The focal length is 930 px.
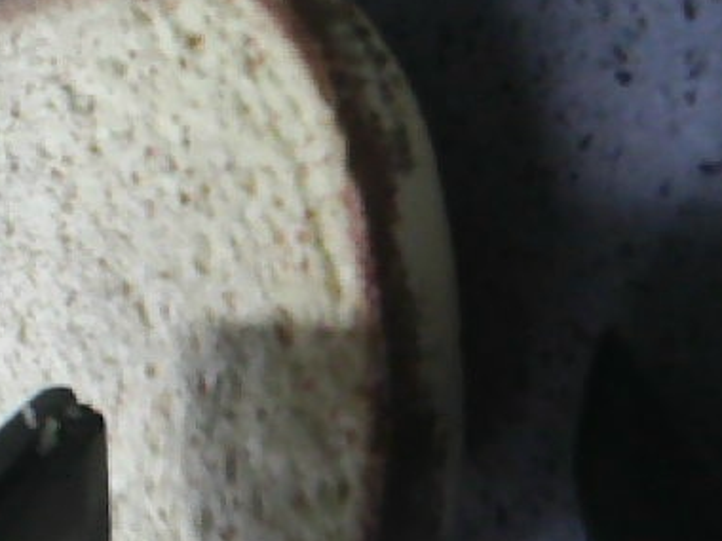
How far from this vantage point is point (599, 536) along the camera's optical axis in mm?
113

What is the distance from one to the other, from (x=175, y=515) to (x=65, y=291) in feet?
0.138

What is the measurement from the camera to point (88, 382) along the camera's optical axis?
0.155 meters

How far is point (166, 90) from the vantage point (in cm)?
13.2

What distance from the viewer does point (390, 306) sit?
0.114 meters

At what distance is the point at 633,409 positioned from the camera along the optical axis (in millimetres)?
104

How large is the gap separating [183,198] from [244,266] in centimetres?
1.5

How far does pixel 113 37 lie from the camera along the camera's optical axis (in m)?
0.138

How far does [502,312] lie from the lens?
0.141 meters

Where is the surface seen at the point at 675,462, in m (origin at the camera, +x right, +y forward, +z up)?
(0.030, 0.093, -0.018)

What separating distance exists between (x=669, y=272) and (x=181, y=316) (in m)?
0.067

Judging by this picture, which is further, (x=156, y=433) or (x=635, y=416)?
(x=156, y=433)

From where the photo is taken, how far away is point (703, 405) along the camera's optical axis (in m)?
0.122

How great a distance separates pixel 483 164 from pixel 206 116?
0.042 m

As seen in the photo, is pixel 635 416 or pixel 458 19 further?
pixel 458 19

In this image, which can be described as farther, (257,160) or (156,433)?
(156,433)

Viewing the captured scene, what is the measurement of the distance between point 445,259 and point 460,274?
0.079ft

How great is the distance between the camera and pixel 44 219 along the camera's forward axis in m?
0.159

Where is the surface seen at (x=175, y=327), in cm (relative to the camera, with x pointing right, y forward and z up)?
(-2.7, 13.7, -0.8)

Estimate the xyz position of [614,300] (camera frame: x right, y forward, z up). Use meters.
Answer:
(0.034, 0.129, -0.004)

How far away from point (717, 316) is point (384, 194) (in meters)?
0.044
